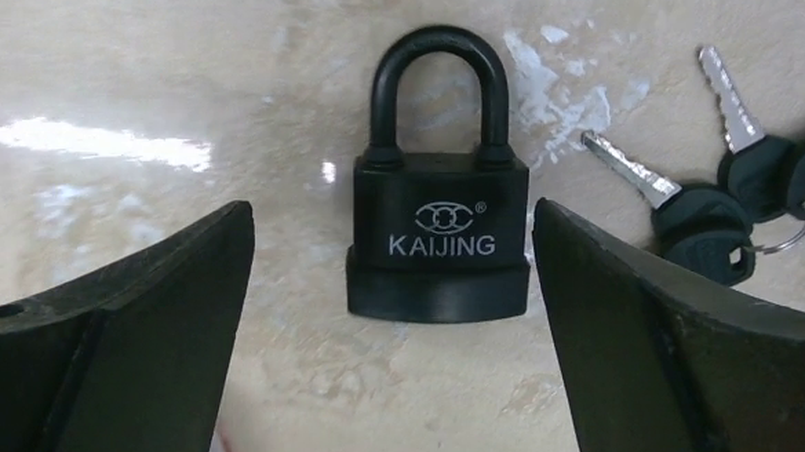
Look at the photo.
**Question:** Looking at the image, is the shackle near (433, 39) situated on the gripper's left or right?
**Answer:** right

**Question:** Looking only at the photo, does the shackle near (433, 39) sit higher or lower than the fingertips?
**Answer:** higher

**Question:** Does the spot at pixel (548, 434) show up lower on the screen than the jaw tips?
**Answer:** yes

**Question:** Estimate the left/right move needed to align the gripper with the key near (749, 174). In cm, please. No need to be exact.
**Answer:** 12 cm right

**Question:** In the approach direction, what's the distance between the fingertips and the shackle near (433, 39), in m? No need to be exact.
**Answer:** approximately 0.05 m

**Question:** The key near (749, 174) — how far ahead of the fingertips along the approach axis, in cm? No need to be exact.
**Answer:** approximately 2 cm

